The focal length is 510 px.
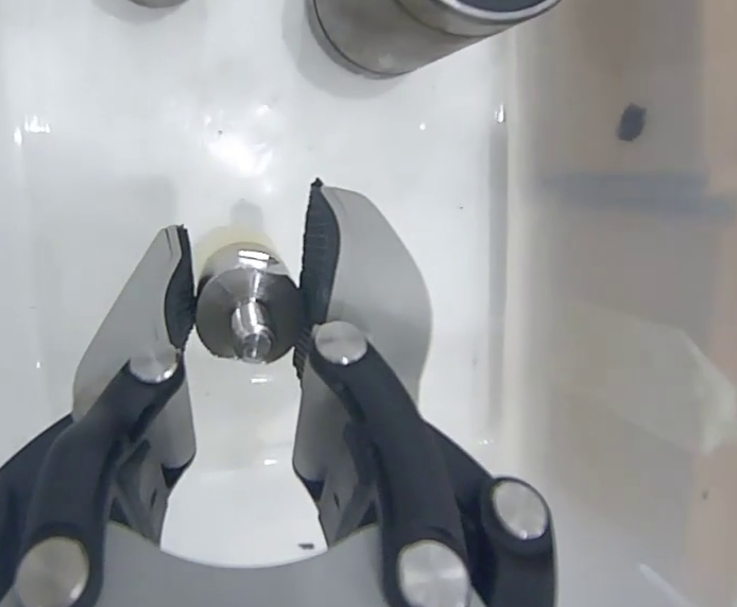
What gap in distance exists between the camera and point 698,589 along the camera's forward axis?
149 mm

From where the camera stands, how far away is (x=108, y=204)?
6.09 inches

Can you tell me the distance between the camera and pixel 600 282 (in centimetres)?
16.7

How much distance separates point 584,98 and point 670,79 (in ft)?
0.096

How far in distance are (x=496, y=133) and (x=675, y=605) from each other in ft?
0.492

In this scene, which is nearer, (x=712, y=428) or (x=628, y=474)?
(x=712, y=428)

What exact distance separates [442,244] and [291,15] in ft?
0.324

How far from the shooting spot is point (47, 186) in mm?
146

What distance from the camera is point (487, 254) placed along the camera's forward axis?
0.670ft

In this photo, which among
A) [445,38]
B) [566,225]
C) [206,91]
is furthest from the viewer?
[566,225]

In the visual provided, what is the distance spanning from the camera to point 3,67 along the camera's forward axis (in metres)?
0.132

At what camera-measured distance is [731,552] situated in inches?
5.52

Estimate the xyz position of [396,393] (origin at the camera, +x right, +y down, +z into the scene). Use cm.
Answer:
(0.4, 1.4, 8.6)

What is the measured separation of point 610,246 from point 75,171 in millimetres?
168

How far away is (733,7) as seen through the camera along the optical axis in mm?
116

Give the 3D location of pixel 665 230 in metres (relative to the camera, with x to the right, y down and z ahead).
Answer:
(0.076, -0.019, 0.144)

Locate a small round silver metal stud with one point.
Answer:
(243, 315)

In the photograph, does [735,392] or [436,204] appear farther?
[436,204]
